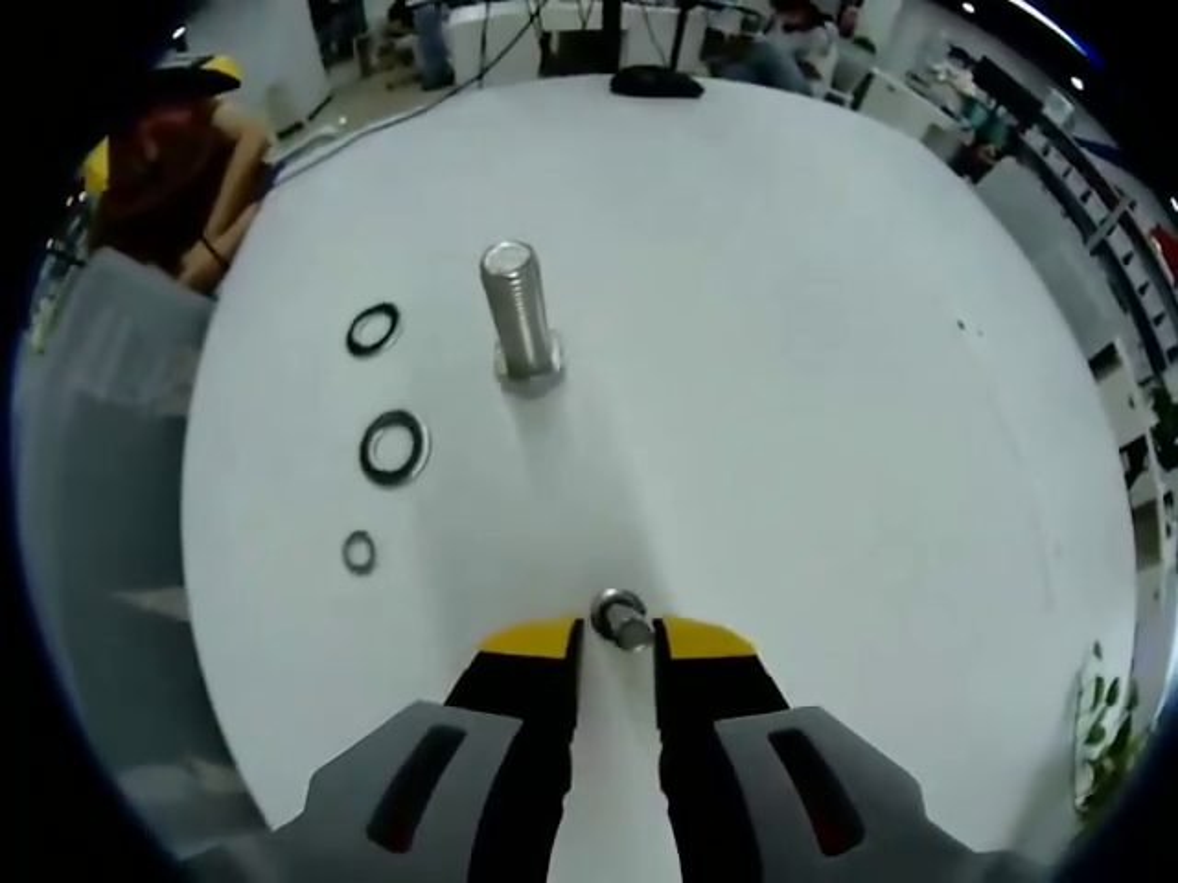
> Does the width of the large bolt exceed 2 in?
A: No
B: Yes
A
